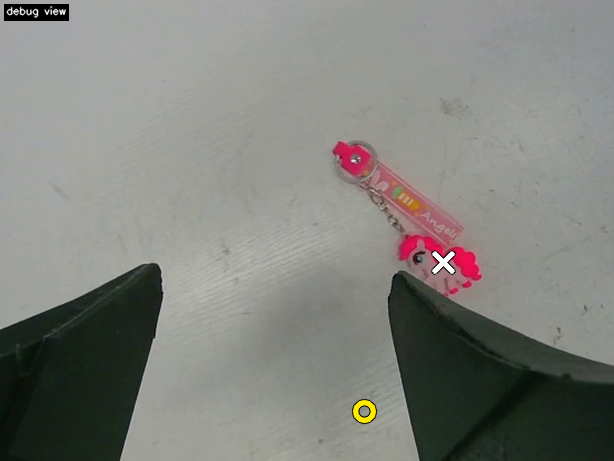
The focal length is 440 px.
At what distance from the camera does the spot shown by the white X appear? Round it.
The depth is 29 centimeters.
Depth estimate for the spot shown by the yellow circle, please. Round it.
29 centimeters from the camera.
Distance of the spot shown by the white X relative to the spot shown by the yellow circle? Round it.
Approximately 11 centimeters.
